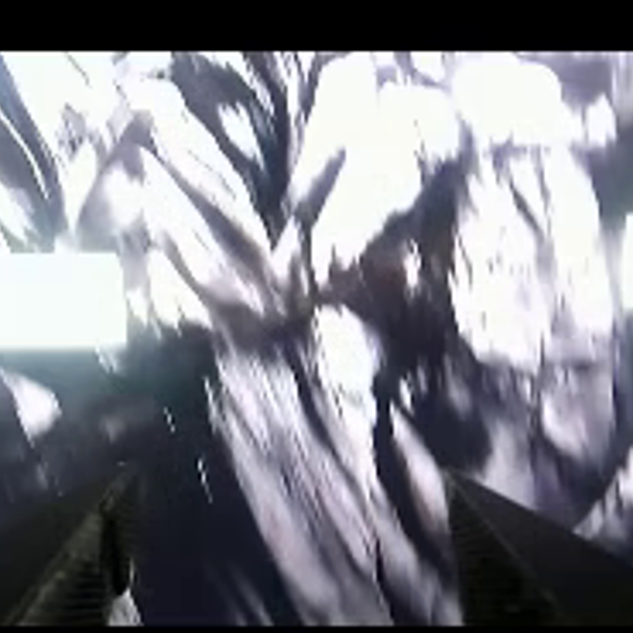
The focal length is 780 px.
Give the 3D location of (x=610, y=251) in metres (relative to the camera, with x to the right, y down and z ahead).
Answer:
(0.112, -0.024, 0.311)

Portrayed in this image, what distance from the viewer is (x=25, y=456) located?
0.315 meters

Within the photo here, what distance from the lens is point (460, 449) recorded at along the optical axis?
0.322m

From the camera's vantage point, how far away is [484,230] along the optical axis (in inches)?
12.12

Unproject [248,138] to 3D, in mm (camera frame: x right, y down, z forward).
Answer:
(-26, -66, 297)

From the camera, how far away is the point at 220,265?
305 mm

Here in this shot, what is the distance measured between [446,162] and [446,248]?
3.2 cm

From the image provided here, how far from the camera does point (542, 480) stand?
32.6 centimetres

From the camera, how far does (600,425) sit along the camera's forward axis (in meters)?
0.323

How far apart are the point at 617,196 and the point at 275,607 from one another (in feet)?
0.707

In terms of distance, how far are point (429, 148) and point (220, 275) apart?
0.091 meters

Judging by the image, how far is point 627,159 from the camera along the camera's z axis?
0.305m

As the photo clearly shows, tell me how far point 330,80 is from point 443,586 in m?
0.210

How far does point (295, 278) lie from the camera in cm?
30.8

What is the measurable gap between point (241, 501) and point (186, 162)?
13.8cm

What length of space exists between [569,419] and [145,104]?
0.206m

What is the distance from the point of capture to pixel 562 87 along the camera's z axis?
299 mm

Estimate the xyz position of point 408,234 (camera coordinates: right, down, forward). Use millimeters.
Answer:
(35, -31, 307)
